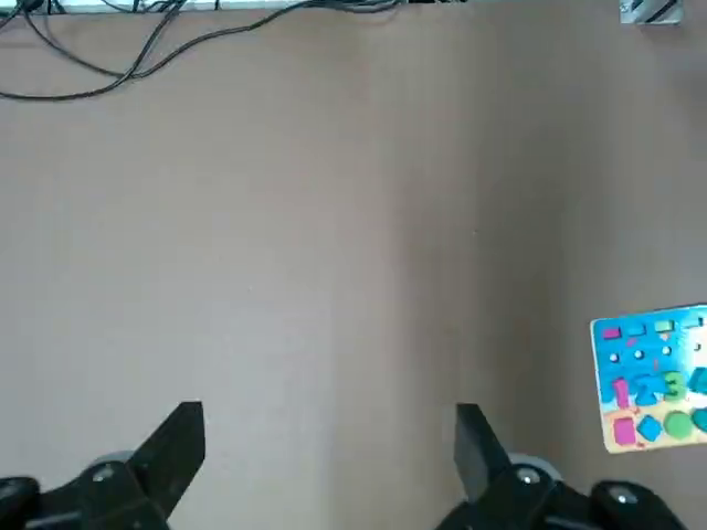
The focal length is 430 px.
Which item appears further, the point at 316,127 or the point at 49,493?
the point at 316,127

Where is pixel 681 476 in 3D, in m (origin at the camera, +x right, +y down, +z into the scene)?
(0.432, 0.273, 0.565)

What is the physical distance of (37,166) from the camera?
558 millimetres

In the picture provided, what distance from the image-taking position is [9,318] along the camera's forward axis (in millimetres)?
564

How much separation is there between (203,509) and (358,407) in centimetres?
24.9

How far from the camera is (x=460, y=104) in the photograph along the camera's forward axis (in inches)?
21.80

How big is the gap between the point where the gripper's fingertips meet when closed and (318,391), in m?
0.423

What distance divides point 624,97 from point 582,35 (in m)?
0.097

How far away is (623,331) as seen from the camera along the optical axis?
55.8 centimetres

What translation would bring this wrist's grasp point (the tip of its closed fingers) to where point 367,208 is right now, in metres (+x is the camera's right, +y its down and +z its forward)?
(0.024, -0.132, 0.402)

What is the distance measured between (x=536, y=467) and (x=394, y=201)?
48.0 cm

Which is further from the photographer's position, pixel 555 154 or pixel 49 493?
pixel 555 154

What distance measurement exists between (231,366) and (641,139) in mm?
612

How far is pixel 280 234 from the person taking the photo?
1.835 ft

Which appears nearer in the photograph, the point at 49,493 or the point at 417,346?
the point at 49,493

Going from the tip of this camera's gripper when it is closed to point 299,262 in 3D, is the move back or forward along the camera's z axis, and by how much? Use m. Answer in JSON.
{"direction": "forward", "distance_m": 0.404}

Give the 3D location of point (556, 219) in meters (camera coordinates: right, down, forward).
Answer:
(0.262, -0.068, 0.557)

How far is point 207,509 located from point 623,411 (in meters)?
0.568

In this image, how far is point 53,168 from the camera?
55.8cm

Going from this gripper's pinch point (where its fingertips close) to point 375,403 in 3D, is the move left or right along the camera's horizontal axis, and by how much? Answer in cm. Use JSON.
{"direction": "right", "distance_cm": 3.4}

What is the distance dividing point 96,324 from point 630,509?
2.045 feet

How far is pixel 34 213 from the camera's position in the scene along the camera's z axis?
560 mm

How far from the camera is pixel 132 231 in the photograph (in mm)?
560

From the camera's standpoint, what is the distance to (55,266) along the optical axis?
0.562 m

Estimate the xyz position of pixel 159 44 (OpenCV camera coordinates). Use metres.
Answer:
(-0.255, -0.295, 0.553)
